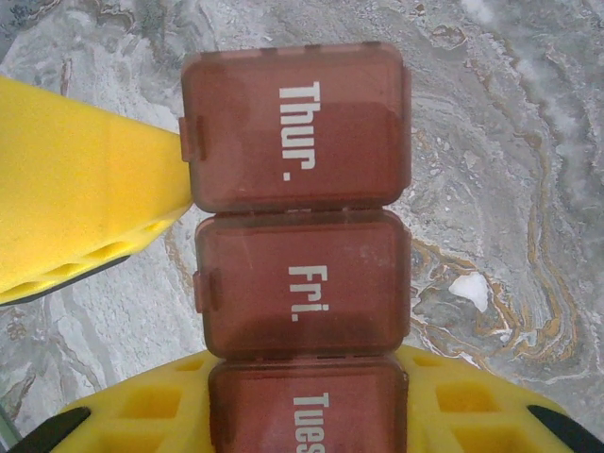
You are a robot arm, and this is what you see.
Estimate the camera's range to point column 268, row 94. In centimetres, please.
6.3
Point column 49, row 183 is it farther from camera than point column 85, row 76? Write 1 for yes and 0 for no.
0
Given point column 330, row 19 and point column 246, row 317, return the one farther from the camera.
point column 330, row 19
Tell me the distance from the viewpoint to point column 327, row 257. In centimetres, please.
6.7
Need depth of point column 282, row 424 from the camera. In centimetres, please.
7.2
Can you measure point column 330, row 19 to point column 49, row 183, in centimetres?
25.7
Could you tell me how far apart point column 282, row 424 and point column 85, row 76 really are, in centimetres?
39.6
